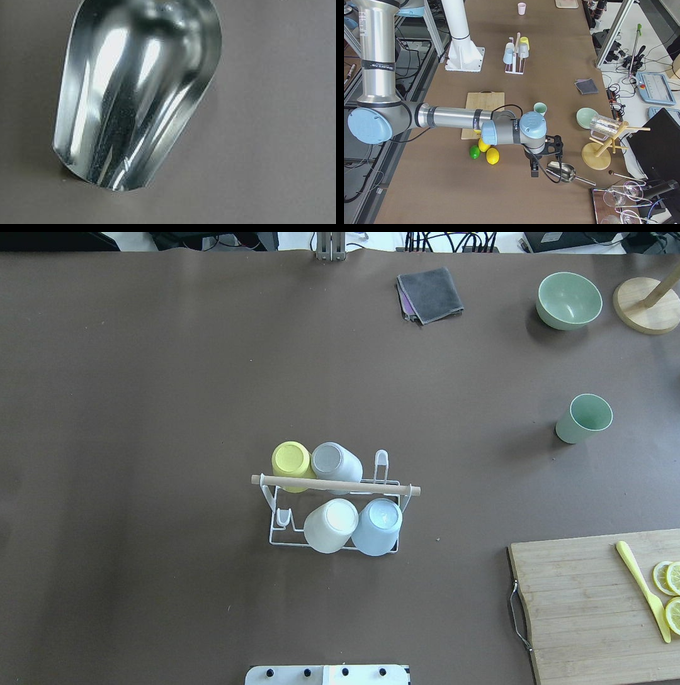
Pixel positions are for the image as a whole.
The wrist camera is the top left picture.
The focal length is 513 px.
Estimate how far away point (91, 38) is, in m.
0.331
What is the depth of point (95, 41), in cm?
33.2
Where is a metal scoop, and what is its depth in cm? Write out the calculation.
Position in the image: (134, 87)
Edge pixels: (73, 20), (220, 49)
Apparent size = sqrt((220 - 73)**2 + (49 - 20)**2) = 150 px
Real size ~ 9.6 cm
Distance = focal length * real size / apparent size = 513 * 9.6 / 150 = 32.8 cm
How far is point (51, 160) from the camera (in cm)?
35.7
